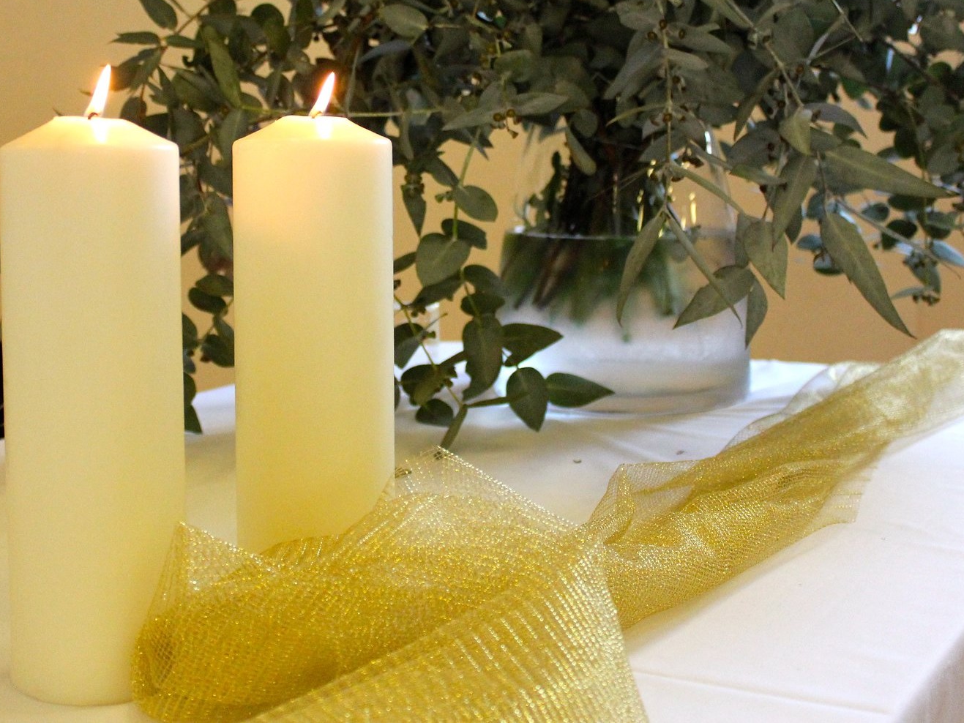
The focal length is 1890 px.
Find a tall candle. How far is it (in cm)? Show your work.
Pixel: (88, 397)
Edges: (83, 704), (105, 72)
Span in pixels = sqrt((105 - 83)**2 + (704 - 72)**2) = 632 px
Real span ~ 25.9 cm
Distance = focal length * real span / span in pixels = 1890 * 25.9 / 632 = 77.5 cm
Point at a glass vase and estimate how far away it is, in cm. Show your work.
Pixel: (651, 306)
Edges: (523, 165), (725, 402)
Span in pixels = sqrt((725 - 523)**2 + (402 - 165)**2) = 311 px
Real span ~ 19.9 cm
Distance = focal length * real span / span in pixels = 1890 * 19.9 / 311 = 120.9 cm
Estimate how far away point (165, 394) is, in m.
0.783
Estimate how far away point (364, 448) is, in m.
0.843
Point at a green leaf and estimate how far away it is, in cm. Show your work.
Pixel: (879, 173)
Edges: (824, 156), (950, 195)
Span in pixels = sqrt((950 - 824)**2 + (195 - 156)**2) = 132 px
Real span ~ 7.0 cm
Distance = focal length * real span / span in pixels = 1890 * 7.0 / 132 = 100.2 cm
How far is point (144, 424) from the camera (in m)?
0.779
